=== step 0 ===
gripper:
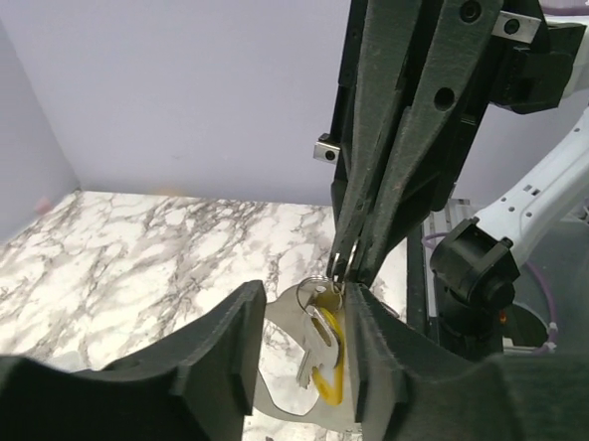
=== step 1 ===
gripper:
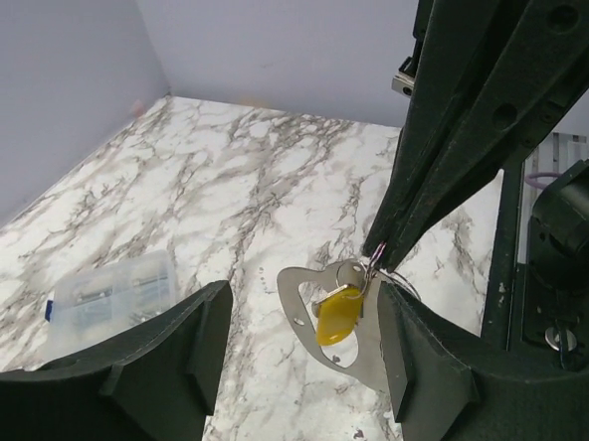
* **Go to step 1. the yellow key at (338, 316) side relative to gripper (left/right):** right
